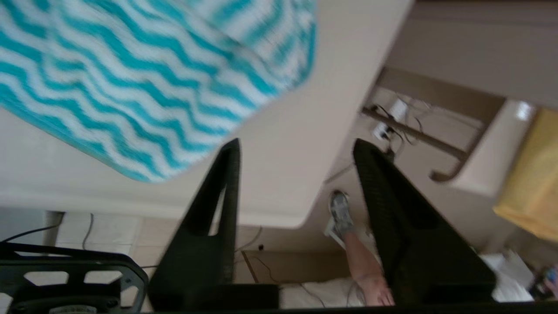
What is the depth value of the point at 270,117? Tell me briefly.
Approximately 10.2 in.
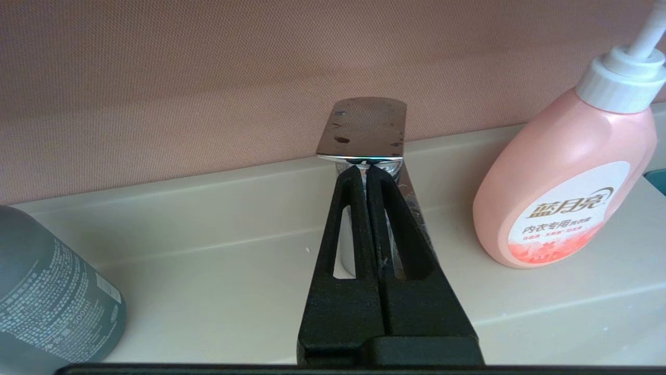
What is the depth value of the point at 156,133? Tell me briefly.
Approximately 8.6 in.
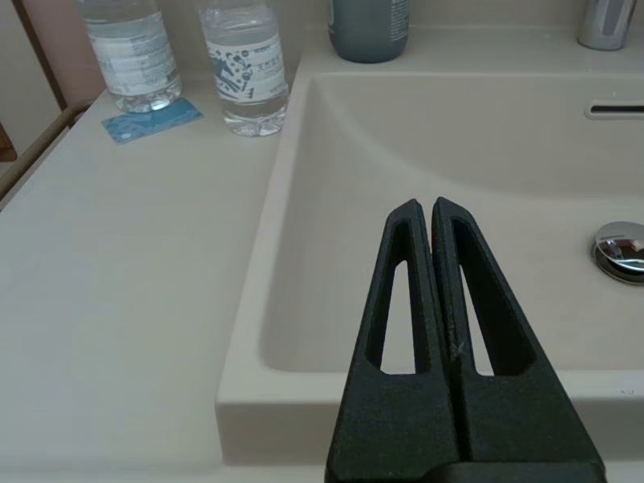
What is the depth value of the point at 625,285? Tell me briefly.
Approximately 16.0 in.
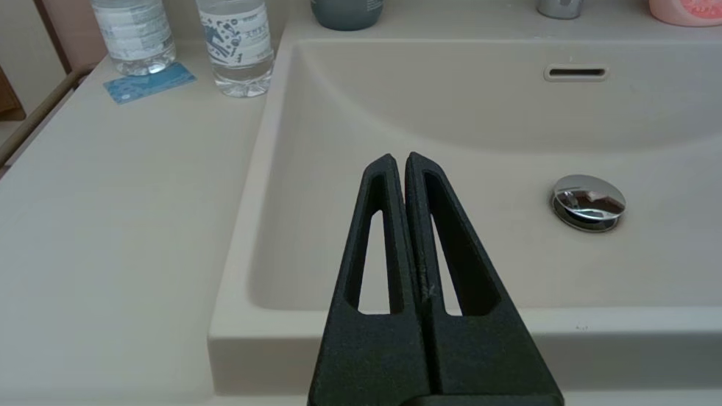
What is the depth value of the point at 721,130? Tell me briefly.
Approximately 19.7 in.
